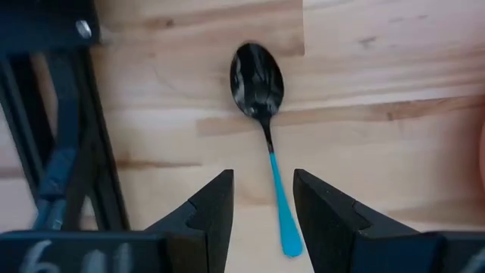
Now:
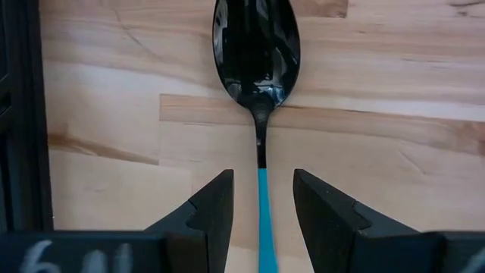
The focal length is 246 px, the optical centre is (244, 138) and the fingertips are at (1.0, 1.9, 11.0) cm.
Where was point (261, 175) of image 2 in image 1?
[272, 157]
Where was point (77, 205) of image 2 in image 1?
[144, 209]
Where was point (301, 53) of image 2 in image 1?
[283, 80]
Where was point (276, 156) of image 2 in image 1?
[279, 144]
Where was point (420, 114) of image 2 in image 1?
[354, 104]
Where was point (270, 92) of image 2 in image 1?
[267, 106]
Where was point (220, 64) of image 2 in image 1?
[236, 93]
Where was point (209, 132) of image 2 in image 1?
[233, 138]
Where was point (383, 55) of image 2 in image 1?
[329, 74]
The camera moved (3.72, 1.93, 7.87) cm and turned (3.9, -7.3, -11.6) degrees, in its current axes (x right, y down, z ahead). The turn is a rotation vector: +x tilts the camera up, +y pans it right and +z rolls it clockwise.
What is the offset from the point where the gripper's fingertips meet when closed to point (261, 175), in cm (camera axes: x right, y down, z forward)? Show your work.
Same point in image 1: (272, 157)
Lens distortion: small
With the camera's turn undone = (272, 157) rotated by (-3.9, 7.3, 11.6) degrees = (298, 183)
Disparity in x = 298 - 261 = 37 px
Pixels from centre = 298 - 244 = 54 px
Depth = (focal length * move right - pixels from centre * move ahead) / disparity = (246 * 3.72 - 54 * 7.87) / 37 = (915.12 - 424.98) / 37 = 490.14 / 37 = 13.2 cm
Right of the camera = (x - centre x) * depth / focal length = (261 - 244) * 13.2 / 246 = 0.9 cm
Down from the camera = (y - centre y) * depth / focal length = (175 - 138) * 13.2 / 246 = 2.0 cm
From the fingertips = (right, down, depth) - fingertips = (0.9, 2.0, 13.2) - (1.0, 1.9, 11.0) = (-0.1, 0.1, 2.2) cm
Between the fingers? no
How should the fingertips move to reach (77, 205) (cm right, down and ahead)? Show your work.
Same point in image 1: (144, 209)
Lens distortion: small
With the camera's turn undone = (144, 209) rotated by (-3.9, 7.3, 11.6) degrees = (164, 206)
Disparity in x = 164 - 77 = 87 px
Pixels from centre = 164 - 244 = -80 px
Depth = (focal length * move right - pixels from centre * move ahead) / disparity = (246 * 3.72 - (-80) * 7.87) / 87 = (915.12 - (-629.6)) / 87 = 1544.72 / 87 = 17.8 cm
Right of the camera = (x - centre x) * depth / focal length = (77 - 244) * 17.8 / 246 = -12.1 cm
Down from the camera = (y - centre y) * depth / focal length = (205 - 138) * 17.8 / 246 = 4.8 cm
From the fingertips = (right, down, depth) - fingertips = (-12.1, 4.8, 17.8) - (1.0, 1.9, 11.0) = (-13.1, 2.9, 6.8) cm
Between the fingers? no
